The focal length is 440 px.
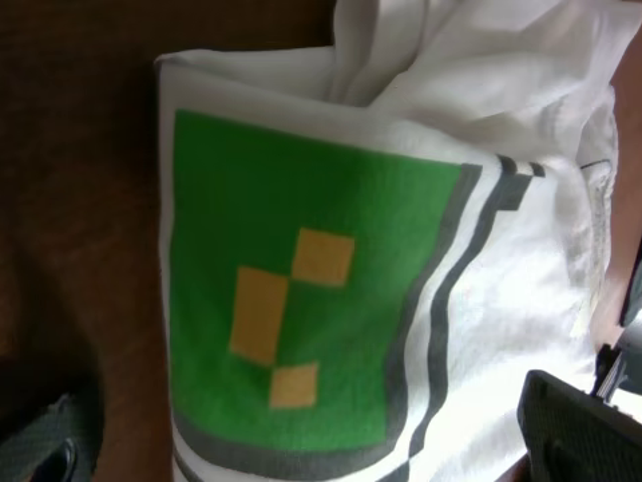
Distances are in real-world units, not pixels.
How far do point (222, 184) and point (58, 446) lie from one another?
58 mm

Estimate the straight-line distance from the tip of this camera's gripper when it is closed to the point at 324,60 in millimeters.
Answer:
77

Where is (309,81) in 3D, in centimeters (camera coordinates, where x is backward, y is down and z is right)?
(-10.2, -3.8, -0.3)

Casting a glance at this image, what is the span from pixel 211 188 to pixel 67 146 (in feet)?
0.095

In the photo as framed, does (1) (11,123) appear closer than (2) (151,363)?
Yes

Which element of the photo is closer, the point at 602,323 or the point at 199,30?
the point at 199,30

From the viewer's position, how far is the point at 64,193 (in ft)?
0.267

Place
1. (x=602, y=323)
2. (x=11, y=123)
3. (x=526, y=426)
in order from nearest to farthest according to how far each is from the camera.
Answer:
(x=11, y=123) → (x=526, y=426) → (x=602, y=323)

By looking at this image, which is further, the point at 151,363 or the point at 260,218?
the point at 151,363

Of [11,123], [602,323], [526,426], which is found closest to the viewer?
[11,123]

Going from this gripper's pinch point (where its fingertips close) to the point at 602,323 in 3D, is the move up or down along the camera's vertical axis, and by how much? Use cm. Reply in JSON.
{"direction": "down", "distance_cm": 5.4}

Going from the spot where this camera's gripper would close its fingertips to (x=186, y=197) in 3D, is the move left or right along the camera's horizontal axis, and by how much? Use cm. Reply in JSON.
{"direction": "left", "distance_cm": 2.2}

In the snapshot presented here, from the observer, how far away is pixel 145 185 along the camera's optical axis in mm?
92

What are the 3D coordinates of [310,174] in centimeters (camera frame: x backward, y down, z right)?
(-7.5, -1.1, -0.2)

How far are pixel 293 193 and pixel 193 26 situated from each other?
0.146 feet

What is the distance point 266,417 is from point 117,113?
67 millimetres

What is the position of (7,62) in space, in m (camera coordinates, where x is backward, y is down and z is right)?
(-0.070, -0.030, -0.052)

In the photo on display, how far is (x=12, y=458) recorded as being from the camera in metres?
0.067

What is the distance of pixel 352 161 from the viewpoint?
0.074 metres

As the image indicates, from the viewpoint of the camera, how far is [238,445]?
8.7 cm

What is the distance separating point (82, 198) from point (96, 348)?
0.113 feet

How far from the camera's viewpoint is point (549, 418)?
0.277 ft

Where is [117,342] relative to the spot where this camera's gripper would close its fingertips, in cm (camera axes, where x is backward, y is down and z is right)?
(-0.5, -1.0, -4.5)

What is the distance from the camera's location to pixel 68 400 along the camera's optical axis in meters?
0.082

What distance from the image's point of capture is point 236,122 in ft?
0.242

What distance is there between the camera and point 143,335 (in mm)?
101

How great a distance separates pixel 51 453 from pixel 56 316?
0.083 ft
